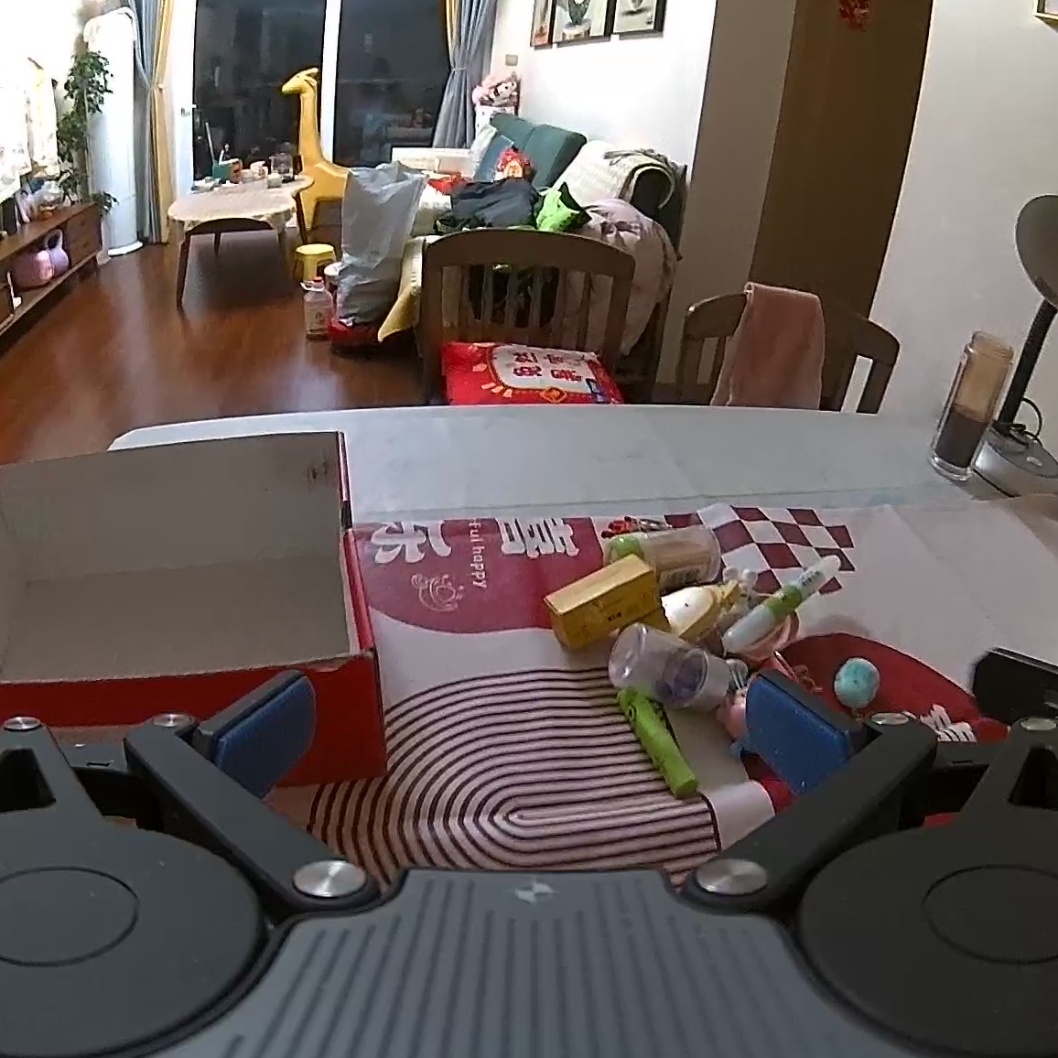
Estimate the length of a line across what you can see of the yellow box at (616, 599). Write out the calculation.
Real size ≈ 7.7 cm
Edges: (548, 616), (659, 589)
Apparent size = sqrt((659 - 548)^2 + (616 - 589)^2) = 114 px
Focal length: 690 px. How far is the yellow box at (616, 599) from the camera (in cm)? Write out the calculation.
Distance = focal length * real size / apparent size = 690 * 7.7 / 114 = 46.6 cm
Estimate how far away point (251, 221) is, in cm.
282.7
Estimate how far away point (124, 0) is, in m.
2.893
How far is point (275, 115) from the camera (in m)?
3.944
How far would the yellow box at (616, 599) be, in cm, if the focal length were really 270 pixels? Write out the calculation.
Distance = focal length * real size / apparent size = 270 * 7.7 / 114 = 18.2 cm
